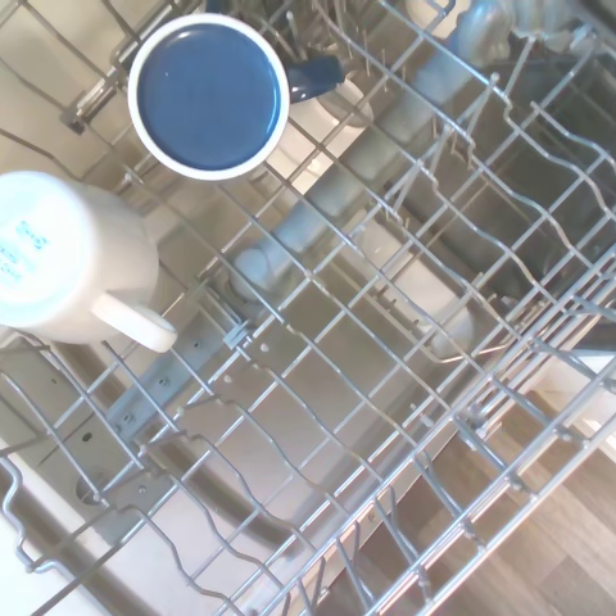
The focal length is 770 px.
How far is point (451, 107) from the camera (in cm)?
49.7
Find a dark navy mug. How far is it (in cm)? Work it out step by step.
Location: (208, 98)
Edges: (164, 25), (277, 140)
Size in pixels = sqrt((277 - 164)**2 + (140 - 25)**2) = 161 px
Real size ~ 8.1 cm
Depth = focal length * real size / size in pixels = 770 * 8.1 / 161 = 38.7 cm
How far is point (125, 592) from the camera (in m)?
0.70
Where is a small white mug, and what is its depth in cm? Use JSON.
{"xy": [51, 257], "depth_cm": 41.9}
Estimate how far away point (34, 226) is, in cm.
42.1
